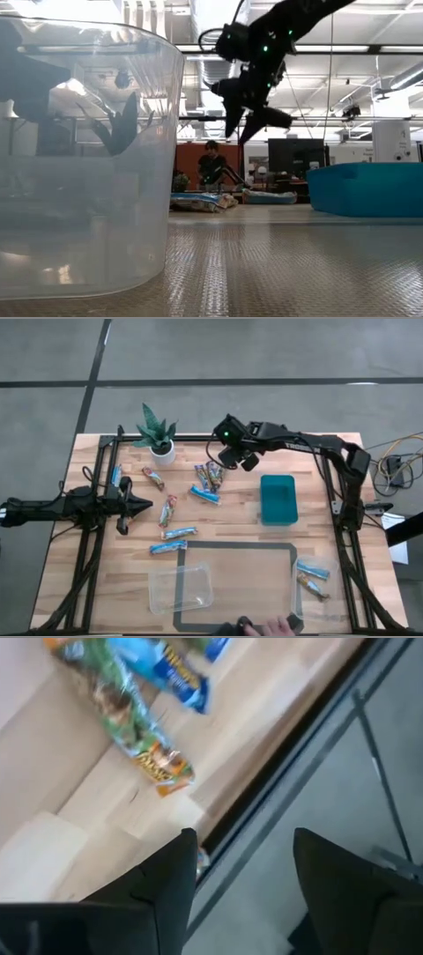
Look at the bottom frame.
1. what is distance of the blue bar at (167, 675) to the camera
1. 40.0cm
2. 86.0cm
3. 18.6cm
3
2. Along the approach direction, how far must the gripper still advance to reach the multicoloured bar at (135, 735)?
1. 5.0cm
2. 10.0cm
2
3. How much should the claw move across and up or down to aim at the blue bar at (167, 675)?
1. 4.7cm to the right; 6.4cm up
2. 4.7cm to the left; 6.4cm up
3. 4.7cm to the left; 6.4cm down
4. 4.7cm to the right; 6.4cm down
2
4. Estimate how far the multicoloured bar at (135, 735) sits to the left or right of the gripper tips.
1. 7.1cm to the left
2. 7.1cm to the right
1
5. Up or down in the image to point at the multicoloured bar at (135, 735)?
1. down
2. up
2
